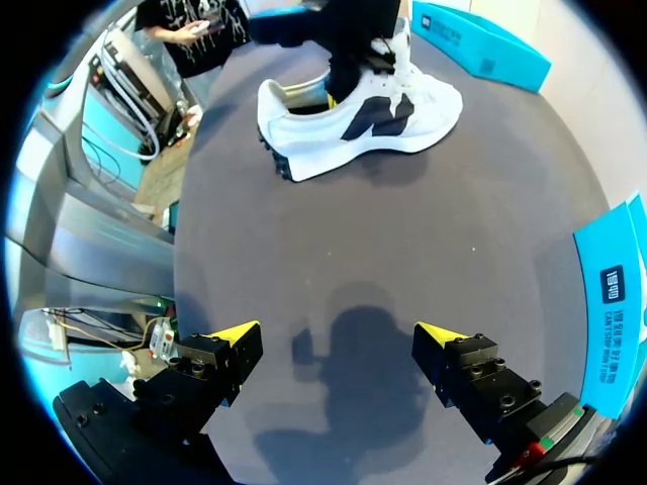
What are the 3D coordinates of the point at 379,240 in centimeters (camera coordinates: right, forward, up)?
(4.5, 22.7, 0.8)

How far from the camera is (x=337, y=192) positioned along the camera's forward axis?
24.8 centimetres

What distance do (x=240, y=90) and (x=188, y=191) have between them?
0.282m

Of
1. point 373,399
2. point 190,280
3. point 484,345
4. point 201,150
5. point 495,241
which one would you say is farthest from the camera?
point 201,150

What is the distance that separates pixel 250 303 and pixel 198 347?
6.79 inches

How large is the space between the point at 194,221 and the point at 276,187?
142 mm

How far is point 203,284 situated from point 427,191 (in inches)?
12.15

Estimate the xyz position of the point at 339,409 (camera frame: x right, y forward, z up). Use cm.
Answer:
(0.1, 18.4, -17.6)

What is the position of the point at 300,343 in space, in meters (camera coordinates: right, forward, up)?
(-0.039, 0.209, -0.100)

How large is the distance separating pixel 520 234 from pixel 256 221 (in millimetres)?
348

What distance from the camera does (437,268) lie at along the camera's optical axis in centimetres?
21.2

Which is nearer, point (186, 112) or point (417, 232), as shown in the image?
point (417, 232)

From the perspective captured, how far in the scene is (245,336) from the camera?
0.086 metres

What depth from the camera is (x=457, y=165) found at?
0.788 feet

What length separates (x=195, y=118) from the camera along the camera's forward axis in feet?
5.036

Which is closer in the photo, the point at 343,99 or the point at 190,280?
the point at 343,99

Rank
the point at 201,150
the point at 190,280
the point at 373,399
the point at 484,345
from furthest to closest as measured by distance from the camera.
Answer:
the point at 201,150
the point at 190,280
the point at 373,399
the point at 484,345

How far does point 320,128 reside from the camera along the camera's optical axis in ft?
0.674

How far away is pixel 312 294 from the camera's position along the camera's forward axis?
0.221 m

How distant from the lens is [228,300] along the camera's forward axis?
0.230 m

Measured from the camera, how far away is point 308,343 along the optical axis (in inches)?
8.18

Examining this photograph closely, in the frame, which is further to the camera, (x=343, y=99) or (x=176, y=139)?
(x=176, y=139)

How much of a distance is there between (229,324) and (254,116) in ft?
1.133
